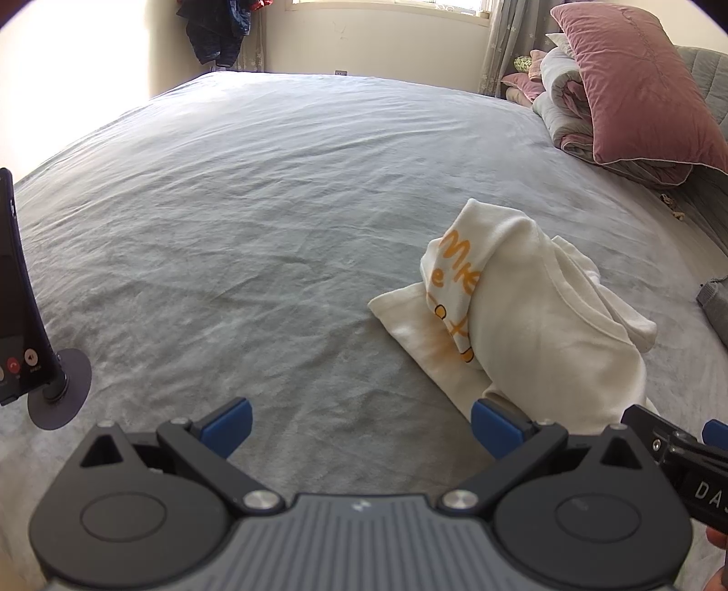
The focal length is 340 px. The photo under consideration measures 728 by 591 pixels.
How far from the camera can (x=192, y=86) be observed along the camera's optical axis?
1.062m

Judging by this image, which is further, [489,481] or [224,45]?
[224,45]

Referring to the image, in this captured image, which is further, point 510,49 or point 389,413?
point 510,49

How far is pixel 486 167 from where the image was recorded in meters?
0.532

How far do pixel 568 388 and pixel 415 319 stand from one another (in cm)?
13.7

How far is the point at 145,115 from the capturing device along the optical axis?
79.4 cm

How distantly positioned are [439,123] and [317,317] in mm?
674

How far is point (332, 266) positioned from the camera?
0.318m

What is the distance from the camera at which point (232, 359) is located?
240 mm

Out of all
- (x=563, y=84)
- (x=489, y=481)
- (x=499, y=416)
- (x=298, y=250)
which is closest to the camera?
(x=489, y=481)

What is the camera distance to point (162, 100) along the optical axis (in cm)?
93.9

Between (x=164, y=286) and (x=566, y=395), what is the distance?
33.9 centimetres

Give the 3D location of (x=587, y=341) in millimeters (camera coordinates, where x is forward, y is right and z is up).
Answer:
(170, 135, -13)

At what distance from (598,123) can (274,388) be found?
2.890 feet

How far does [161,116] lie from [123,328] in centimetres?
90.3

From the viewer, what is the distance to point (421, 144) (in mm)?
582

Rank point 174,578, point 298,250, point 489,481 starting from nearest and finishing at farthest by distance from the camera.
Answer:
point 174,578
point 489,481
point 298,250

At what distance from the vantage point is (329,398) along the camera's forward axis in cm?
22.6

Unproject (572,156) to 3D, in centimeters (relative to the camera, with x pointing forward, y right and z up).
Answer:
(70.4, 56.6, 44.1)

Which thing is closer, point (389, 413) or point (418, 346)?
point (389, 413)

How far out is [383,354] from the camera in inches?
10.00

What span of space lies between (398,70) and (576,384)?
8.154 feet

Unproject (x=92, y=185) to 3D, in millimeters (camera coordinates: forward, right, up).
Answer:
(450, -506, 253)
